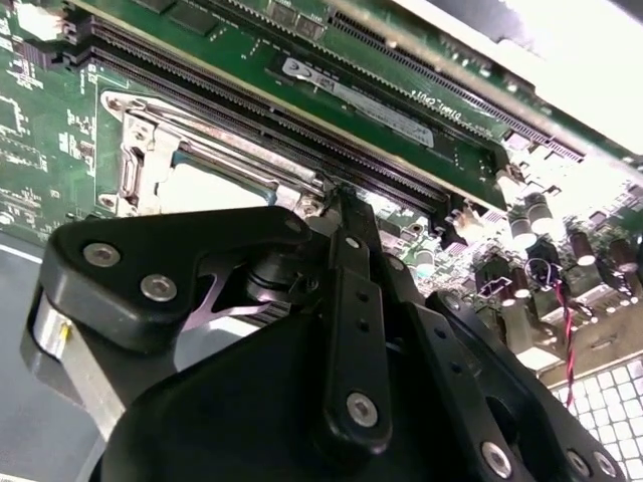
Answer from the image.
* **3D distance between pixel (507, 188) and pixel (529, 384):** 5.8 centimetres.
* **pixel (529, 384) depth:** 9.8 centimetres.
* **further back: pixel (288, 408) or pixel (41, 231):** Pixel (41, 231).
* **estimated 3D distance, pixel (600, 424) to pixel (288, 408):** 14.7 centimetres.
* **depth of pixel (370, 110):** 11.3 centimetres.
* **pixel (507, 188) depth:** 12.3 centimetres.
